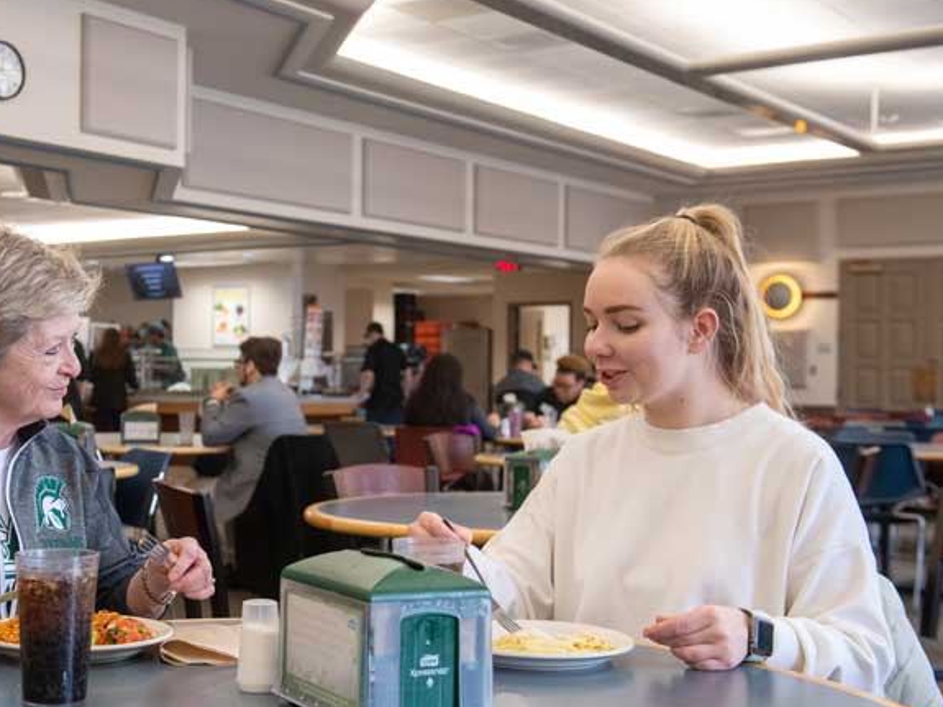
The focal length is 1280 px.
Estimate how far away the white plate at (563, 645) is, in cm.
152.3
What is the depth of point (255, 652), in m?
1.422
